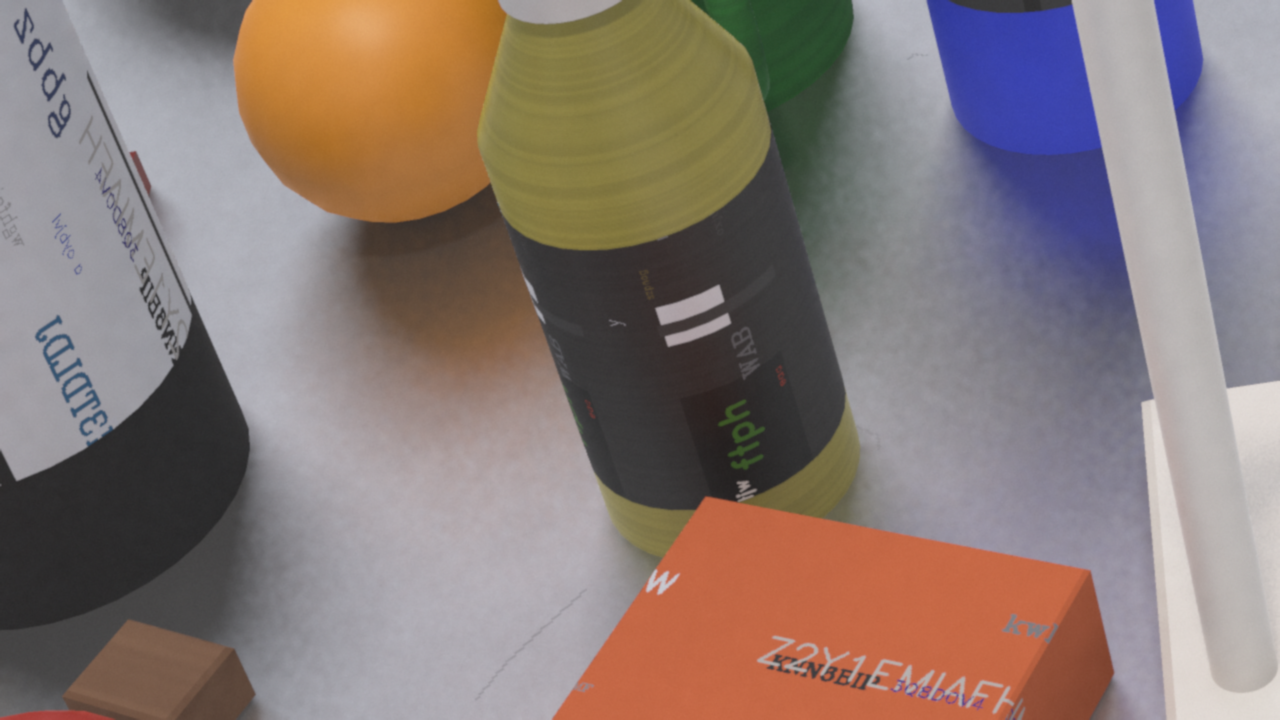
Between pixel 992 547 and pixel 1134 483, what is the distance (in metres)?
0.03

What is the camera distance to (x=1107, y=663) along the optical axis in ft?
2.01

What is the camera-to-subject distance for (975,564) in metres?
0.61

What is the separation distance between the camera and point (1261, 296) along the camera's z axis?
0.69 meters

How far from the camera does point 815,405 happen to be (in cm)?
65.9

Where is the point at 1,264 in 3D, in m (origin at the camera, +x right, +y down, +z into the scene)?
(-0.129, -0.019, 0.656)

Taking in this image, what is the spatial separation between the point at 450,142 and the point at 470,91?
0.50 inches

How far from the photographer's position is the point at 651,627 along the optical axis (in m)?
0.62

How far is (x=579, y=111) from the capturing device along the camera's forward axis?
60.7cm

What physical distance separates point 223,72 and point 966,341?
255mm

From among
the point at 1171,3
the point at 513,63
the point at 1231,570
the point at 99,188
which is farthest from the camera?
the point at 1171,3

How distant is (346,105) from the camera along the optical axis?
2.450ft

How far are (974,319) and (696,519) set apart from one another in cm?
10.3

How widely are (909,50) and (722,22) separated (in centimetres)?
8.0

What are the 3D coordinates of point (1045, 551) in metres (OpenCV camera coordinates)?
(0.081, 0.038, 0.647)

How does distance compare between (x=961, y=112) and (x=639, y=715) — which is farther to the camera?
(x=961, y=112)

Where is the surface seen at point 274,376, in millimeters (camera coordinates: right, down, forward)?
(-85, 4, 757)

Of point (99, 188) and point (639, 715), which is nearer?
point (639, 715)

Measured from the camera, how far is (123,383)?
2.256 feet

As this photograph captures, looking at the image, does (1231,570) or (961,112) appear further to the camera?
(961,112)

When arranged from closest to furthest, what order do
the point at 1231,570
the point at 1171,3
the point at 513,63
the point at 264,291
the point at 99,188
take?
1. the point at 1231,570
2. the point at 513,63
3. the point at 99,188
4. the point at 1171,3
5. the point at 264,291

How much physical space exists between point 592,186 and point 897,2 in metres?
0.22

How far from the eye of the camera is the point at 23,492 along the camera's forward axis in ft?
2.25
